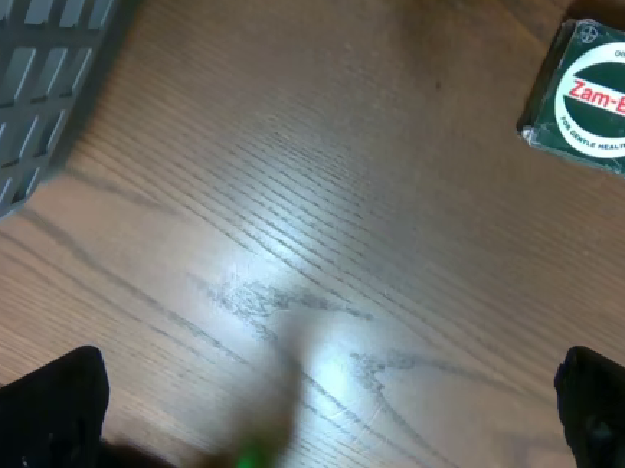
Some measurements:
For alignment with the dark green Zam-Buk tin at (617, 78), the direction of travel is right.
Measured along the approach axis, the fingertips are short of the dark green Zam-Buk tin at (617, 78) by 16.1 centimetres.
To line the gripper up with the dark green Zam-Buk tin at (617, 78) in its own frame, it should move 14.1 centimetres right and 3.0 centimetres up.
